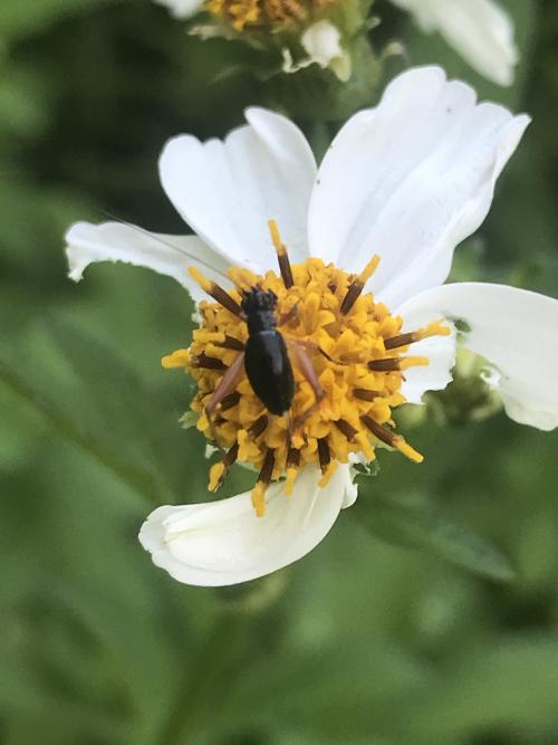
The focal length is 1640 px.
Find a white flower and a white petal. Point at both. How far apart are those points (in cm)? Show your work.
White flower: pixel (344, 223), depth ≈ 7.5 cm
White petal: pixel (410, 181), depth ≈ 7.6 cm
Gap across the image ≈ 0.4 cm
Depth gap = 7.6 − 7.5 = 0.1 cm
Distance = √(gap across the image² + depth gap²) = √(0.4² + 0.1²) = 0.4 cm
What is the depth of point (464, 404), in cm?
7.9
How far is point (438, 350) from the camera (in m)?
0.072
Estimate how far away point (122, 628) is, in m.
0.096
